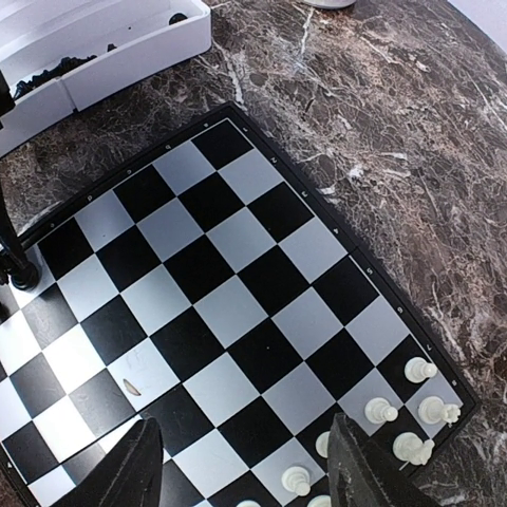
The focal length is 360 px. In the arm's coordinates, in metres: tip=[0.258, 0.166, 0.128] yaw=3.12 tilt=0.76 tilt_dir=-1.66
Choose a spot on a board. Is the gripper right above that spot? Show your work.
Board: at (205, 289)
Where the gripper would land: (233, 404)
Offset right in the picture ~ -0.016 m
Offset up in the picture ~ 0.066 m
Picture right, in the arm's axes = (cos(yaw), sin(yaw)) = (cos(3.12), sin(3.12)) = (-1.000, 0.022)
Picture up, in the arm's axes = (-sin(yaw), cos(yaw)) = (-0.022, -1.000)
Move = offset right * picture right + offset up * picture up = -0.016 * (-1.000, 0.022) + 0.066 * (-0.022, -1.000) = (0.015, -0.066) m
Goal = tip + move = (0.258, 0.166) + (0.015, -0.066) = (0.273, 0.100) m
Distance to move = sqrt(0.015**2 + (-0.066)**2) = 0.068 m
Lined up (within 0.02 m)? 0.068 >= 0.02, so no
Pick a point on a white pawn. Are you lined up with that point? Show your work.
White pawn: at (433, 411)
Where the gripper would land: (233, 404)
Offset right in the picture ~ 0.119 m
Offset up in the picture ~ -0.013 m
Picture right, in the arm's axes = (cos(yaw), sin(yaw)) = (cos(3.12), sin(3.12)) = (-1.000, 0.022)
Picture up, in the arm's axes = (-sin(yaw), cos(yaw)) = (-0.022, -1.000)
Move = offset right * picture right + offset up * picture up = 0.119 * (-1.000, 0.022) + (-0.013) * (-0.022, -1.000) = (-0.119, 0.016) m
Goal = tip + move = (0.258, 0.166) + (-0.119, 0.016) = (0.139, 0.182) m
Distance to move = sqrt((-0.119)**2 + 0.016**2) = 0.120 m
Lined up (within 0.02 m)? 0.120 >= 0.02, so no
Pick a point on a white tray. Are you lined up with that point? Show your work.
White tray: at (22, 37)
Where the gripper would land: (233, 404)
Offset right in the picture ~ -0.231 m
Offset up in the picture ~ 0.335 m
Picture right, in the arm's axes = (cos(yaw), sin(yaw)) = (cos(3.12), sin(3.12)) = (-1.000, 0.022)
Picture up, in the arm's axes = (-sin(yaw), cos(yaw)) = (-0.022, -1.000)
Move = offset right * picture right + offset up * picture up = -0.231 * (-1.000, 0.022) + 0.335 * (-0.022, -1.000) = (0.224, -0.340) m
Goal = tip + move = (0.258, 0.166) + (0.224, -0.340) = (0.482, -0.174) m
Distance to move = sqrt(0.224**2 + (-0.340)**2) = 0.407 m
Lined up (within 0.02 m)? 0.407 >= 0.02, so no
